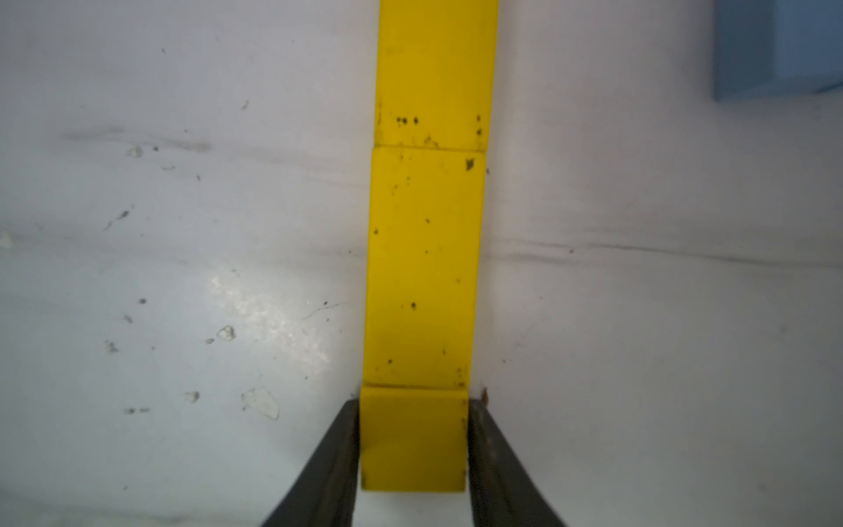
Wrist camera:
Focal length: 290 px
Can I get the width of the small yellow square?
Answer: About 3.0cm.
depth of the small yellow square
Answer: About 8.3cm.
